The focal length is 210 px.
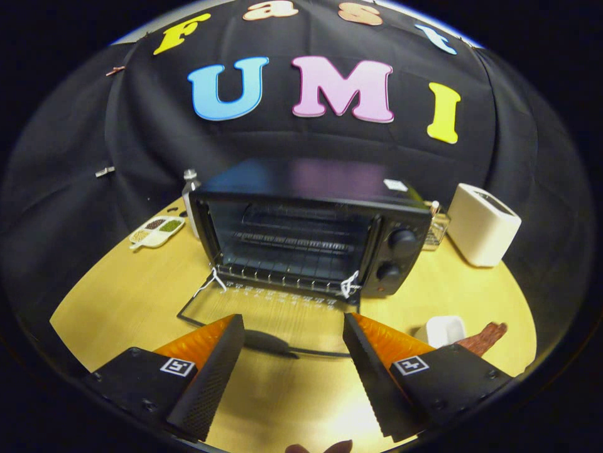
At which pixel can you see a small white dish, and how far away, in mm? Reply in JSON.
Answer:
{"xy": [445, 328], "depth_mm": 205}

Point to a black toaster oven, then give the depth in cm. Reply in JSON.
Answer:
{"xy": [313, 229], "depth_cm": 41.7}

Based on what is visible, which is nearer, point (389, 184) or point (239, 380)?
point (239, 380)

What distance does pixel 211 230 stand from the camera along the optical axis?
1.005 feet

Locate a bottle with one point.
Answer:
(190, 187)

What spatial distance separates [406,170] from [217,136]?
28.32 inches

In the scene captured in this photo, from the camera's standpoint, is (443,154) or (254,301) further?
(443,154)

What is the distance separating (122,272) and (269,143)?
0.65m

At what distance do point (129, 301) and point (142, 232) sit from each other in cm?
26.8

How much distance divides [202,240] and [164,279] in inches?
6.10

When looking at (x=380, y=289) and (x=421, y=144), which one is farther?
(x=421, y=144)

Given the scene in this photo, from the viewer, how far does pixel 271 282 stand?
310mm

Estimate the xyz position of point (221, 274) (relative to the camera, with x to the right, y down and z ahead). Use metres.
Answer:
(-0.133, 0.090, 0.317)

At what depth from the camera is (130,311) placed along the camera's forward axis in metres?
0.26

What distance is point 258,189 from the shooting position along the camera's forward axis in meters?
0.26

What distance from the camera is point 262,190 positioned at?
0.26 meters

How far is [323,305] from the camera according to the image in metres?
0.30

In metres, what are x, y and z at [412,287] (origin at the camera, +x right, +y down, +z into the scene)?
(0.207, 0.126, 0.327)

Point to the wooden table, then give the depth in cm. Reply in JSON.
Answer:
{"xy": [137, 301], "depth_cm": 28.2}

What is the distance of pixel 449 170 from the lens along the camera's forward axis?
649 mm

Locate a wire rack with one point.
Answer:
[438,229]

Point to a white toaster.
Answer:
(482, 232)

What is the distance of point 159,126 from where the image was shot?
1.927 feet
